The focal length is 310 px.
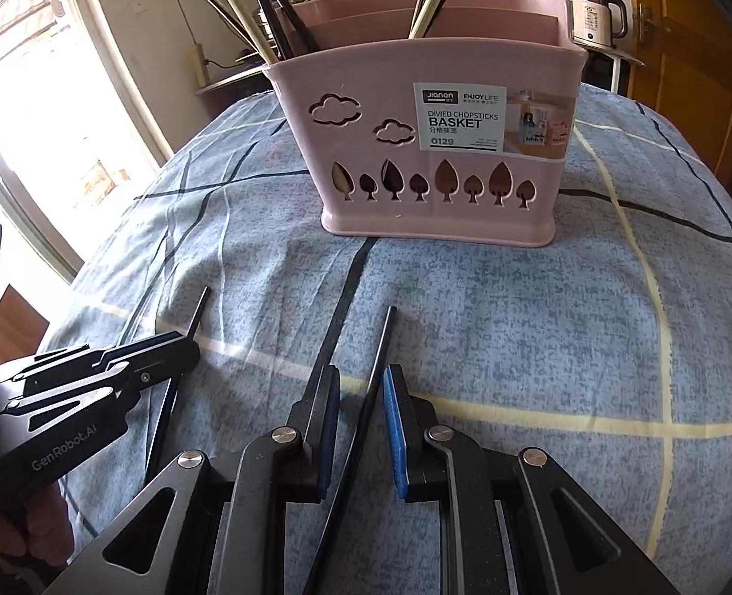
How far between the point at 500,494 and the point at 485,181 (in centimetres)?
13.4

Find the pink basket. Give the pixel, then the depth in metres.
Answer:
(441, 153), 0.130 metres

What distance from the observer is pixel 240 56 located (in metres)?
0.939

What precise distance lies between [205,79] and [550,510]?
1647 millimetres

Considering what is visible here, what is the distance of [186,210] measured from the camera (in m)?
0.251

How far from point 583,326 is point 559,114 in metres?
0.096

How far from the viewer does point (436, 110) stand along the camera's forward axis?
0.365ft

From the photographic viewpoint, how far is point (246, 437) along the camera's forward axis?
0.122 meters

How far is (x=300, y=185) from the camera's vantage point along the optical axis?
22.5 cm

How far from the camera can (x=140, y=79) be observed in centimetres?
76.2

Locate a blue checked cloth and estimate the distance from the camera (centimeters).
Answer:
(511, 323), 12.9 centimeters

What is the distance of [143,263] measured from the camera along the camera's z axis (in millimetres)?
221

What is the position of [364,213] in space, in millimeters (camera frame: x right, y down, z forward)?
(-1, -49, 175)

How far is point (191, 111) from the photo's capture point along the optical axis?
1.069m

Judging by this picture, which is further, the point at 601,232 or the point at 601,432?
the point at 601,232

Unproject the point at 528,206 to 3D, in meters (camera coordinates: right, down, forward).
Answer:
(0.085, -0.048, 0.140)

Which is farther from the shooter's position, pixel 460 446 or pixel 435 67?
pixel 435 67

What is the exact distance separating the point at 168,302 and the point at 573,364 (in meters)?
0.238

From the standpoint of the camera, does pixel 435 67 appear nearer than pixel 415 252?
Yes
